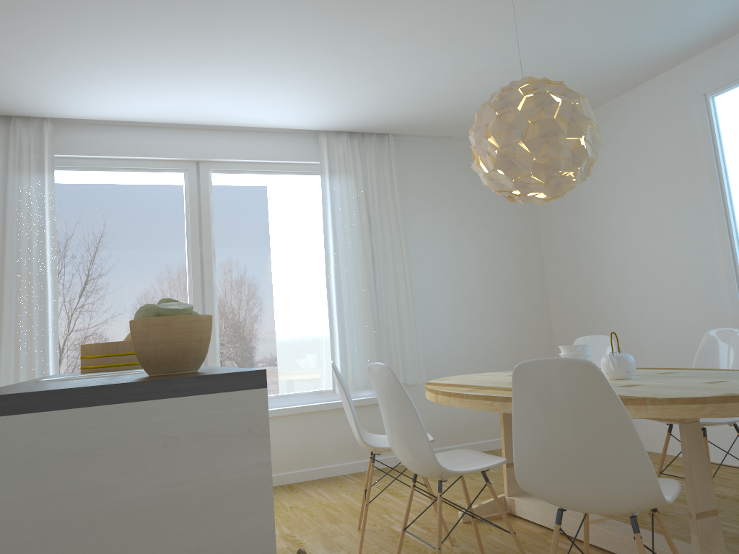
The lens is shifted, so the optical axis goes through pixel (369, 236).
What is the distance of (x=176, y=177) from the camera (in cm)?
489

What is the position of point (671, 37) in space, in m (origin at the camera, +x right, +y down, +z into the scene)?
(1.89, -1.25, 4.00)

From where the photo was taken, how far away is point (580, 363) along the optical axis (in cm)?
178

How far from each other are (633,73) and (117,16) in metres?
3.43

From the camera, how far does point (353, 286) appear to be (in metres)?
5.05

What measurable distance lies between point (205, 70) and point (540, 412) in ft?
9.73

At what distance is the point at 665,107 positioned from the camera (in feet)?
15.0

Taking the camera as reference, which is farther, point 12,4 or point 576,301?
point 576,301

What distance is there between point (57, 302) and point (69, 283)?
0.20 meters

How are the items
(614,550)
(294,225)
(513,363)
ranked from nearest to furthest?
(614,550) → (294,225) → (513,363)

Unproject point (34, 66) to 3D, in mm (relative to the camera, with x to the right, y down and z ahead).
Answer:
(-1927, -982, 3672)

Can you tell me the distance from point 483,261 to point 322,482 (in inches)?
90.8

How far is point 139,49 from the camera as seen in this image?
11.8ft

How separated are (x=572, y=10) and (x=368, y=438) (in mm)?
2604

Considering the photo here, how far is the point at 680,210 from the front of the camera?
447 centimetres

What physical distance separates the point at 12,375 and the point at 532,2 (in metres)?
3.87

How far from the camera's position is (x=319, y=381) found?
5.01 m

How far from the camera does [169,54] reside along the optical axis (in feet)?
12.0

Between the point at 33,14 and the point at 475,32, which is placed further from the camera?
the point at 475,32

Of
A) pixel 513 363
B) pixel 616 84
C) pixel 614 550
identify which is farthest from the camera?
pixel 513 363

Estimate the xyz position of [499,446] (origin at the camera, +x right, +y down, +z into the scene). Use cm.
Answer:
(109, 176, 538)

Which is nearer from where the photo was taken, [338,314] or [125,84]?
[125,84]

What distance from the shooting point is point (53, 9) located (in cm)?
310
